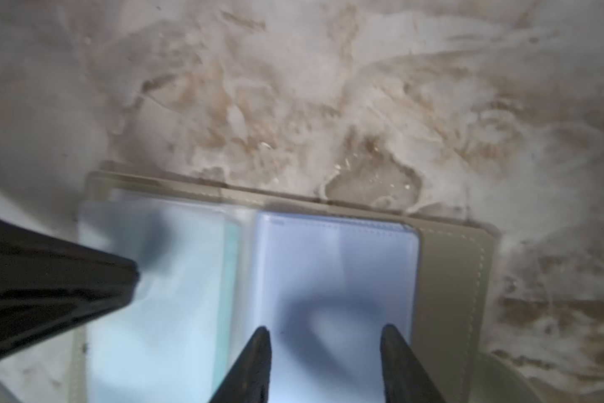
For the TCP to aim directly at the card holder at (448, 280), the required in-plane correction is 5 centimetres to the right and 1 centimetre up.
